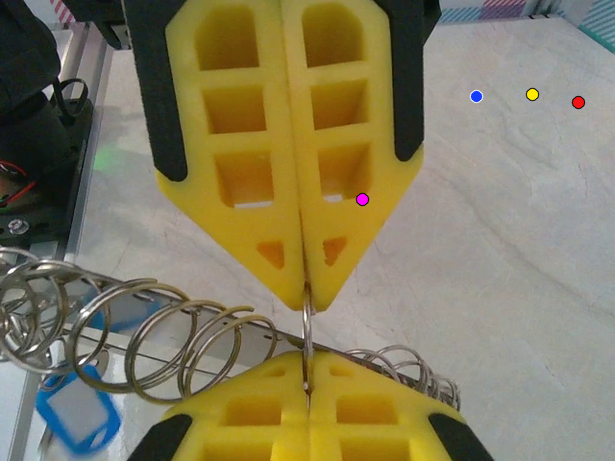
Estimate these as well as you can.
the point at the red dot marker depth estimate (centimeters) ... 46.6
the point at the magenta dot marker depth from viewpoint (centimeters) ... 7.2
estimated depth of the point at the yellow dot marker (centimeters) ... 47.4
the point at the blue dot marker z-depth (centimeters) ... 46.7
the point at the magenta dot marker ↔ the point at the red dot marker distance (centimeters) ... 53.9
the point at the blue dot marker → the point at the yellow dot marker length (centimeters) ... 7.6
